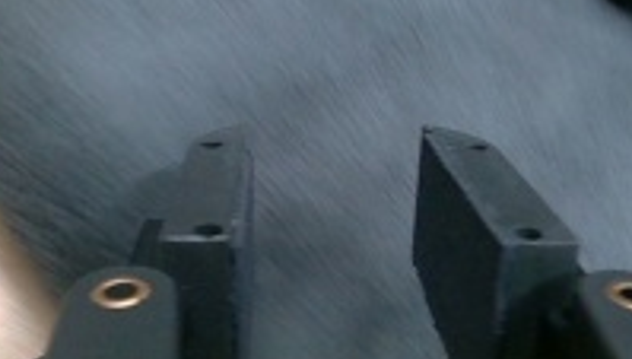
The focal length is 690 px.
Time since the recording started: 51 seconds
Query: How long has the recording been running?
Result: It has been running for 51 seconds.
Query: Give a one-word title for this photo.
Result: Gripper
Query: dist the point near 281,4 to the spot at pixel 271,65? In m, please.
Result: As the crow flies, the point near 281,4 to the spot at pixel 271,65 is 0.020 m.
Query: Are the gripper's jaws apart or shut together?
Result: Apart, so it's open.
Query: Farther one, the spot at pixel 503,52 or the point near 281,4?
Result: Comparing how far the spot at pixel 503,52 and the point near 281,4 are from the camera, the farther is the spot at pixel 503,52.
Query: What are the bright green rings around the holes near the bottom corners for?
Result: The rings are copper-coloured, not green.
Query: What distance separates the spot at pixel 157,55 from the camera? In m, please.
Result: The photo places the spot at pixel 157,55 at a depth of 0.117 m.
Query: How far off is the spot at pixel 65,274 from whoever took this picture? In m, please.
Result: The depth at the spot at pixel 65,274 is 0.094 m.
